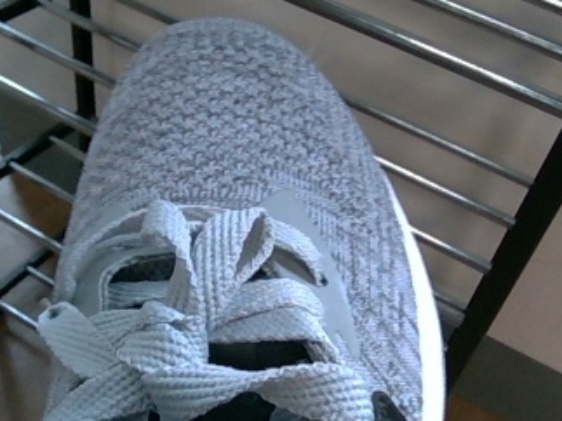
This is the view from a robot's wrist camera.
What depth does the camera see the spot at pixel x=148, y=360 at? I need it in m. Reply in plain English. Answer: The spot at pixel x=148, y=360 has a depth from the camera of 0.091 m.
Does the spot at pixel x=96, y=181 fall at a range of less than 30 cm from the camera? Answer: yes
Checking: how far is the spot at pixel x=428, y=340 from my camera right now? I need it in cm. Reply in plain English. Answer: Along the camera's viewing axis, the spot at pixel x=428, y=340 is 14.4 cm out.
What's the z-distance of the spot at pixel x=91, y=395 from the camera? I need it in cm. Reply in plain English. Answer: The distance between the lens and the spot at pixel x=91, y=395 is 9.4 cm.
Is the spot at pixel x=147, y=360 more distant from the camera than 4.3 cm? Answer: yes
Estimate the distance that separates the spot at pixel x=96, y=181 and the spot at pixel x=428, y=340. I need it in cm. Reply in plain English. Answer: The distance from the spot at pixel x=96, y=181 to the spot at pixel x=428, y=340 is 8.3 cm.
